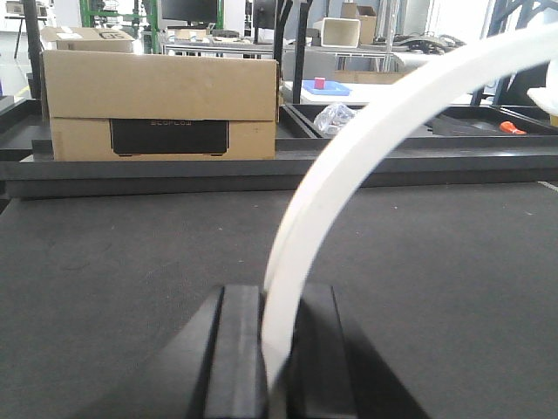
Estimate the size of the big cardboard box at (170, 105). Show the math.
True size ≈ 45.2 cm
Opposite edges: (48, 105), (275, 105)
Apparent size = 275 - 48 = 227 px
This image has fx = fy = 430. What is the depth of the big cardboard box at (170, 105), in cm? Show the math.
Distance from the camera = focal length · true size / apparent size = 430 · 45.2 / 227 = 85.6 cm
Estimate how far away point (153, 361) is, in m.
0.081
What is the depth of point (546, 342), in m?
0.580
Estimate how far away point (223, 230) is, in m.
0.807
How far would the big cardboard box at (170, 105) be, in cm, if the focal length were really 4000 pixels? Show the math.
Distance from the camera = focal length · true size / apparent size = 4000 · 45.2 / 227 = 796.5 cm
